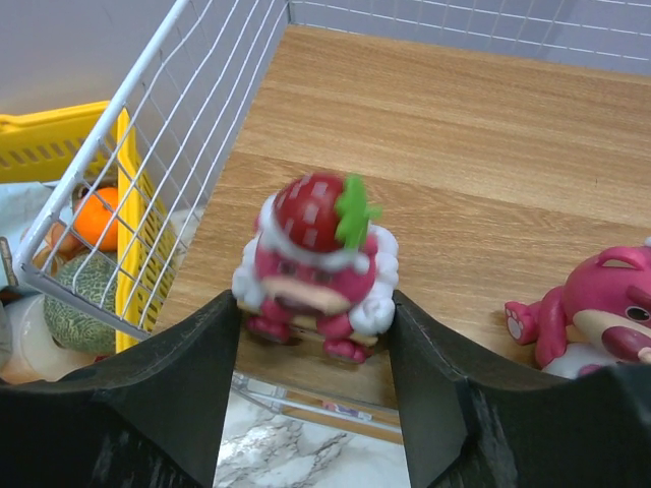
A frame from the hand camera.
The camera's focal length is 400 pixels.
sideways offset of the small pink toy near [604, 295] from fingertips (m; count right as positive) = 0.08
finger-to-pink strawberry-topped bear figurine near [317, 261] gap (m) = 0.04
